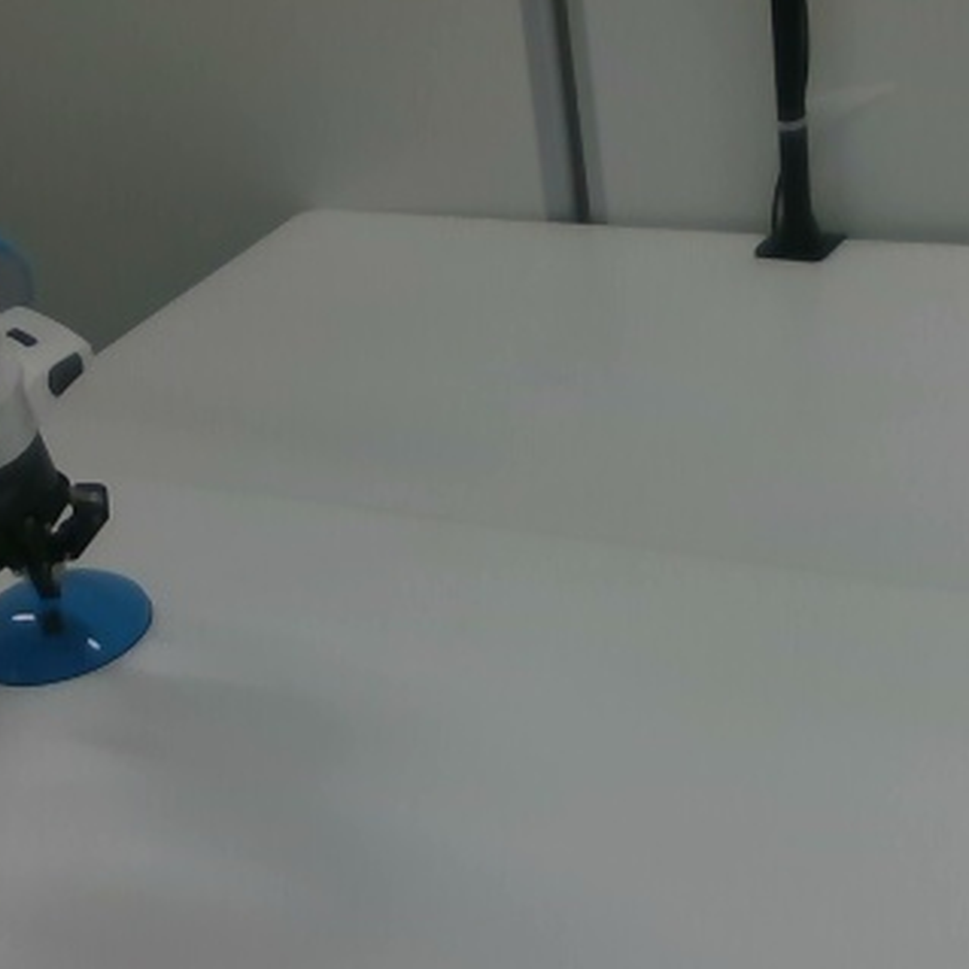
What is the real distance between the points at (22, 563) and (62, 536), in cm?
3.4
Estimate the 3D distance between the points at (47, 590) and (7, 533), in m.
0.081
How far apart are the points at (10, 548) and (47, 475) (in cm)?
7.8
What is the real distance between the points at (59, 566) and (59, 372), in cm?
18.0
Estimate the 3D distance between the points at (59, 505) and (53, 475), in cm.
2.7
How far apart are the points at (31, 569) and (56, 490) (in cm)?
9.0
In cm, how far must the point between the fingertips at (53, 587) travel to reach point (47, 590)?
1.3
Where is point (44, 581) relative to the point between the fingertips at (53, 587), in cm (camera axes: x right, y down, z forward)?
-0.2, -0.4, -1.8
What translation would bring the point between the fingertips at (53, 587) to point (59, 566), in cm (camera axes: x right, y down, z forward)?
1.2, -1.5, -2.9
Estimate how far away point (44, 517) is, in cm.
127.5
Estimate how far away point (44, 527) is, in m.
1.280
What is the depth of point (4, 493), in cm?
121.1
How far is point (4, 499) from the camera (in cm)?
121.5
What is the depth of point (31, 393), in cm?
117.8
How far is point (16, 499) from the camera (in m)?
1.221
